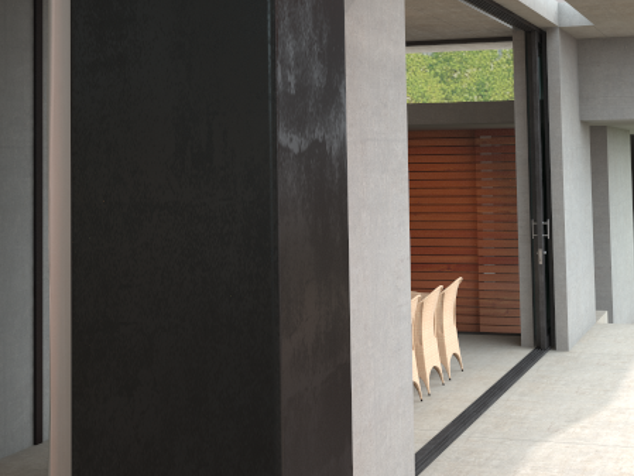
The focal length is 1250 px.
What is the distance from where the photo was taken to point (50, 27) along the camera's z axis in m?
4.32

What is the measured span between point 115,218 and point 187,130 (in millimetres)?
64

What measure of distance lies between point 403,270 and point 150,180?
20.6ft

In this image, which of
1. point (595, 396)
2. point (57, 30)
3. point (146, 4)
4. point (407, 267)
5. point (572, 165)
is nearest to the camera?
point (146, 4)

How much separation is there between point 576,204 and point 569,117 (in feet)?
3.23

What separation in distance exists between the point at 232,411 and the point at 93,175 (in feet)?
0.48

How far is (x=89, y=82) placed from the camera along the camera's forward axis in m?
0.68

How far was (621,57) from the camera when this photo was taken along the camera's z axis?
13.9 meters

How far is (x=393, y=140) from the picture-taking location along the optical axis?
22.1 ft

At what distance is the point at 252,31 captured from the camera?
0.65 meters

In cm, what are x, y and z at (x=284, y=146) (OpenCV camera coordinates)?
(-2, -5, 66)

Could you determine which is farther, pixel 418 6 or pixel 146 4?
pixel 418 6

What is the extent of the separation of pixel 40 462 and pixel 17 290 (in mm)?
962

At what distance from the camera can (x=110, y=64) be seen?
2.23ft

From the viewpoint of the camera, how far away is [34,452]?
7234 millimetres

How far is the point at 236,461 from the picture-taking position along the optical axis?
2.19 feet

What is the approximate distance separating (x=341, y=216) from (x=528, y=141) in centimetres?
1239

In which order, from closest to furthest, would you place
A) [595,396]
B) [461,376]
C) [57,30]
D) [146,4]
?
[146,4], [57,30], [595,396], [461,376]

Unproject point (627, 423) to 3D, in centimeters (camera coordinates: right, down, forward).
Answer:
(226, 133, 943)

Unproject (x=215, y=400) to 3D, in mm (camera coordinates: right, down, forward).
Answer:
(-54, 84, 671)

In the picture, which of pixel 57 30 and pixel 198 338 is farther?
pixel 57 30

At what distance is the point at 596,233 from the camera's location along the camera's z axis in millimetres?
16784

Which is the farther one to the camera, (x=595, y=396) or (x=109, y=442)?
(x=595, y=396)
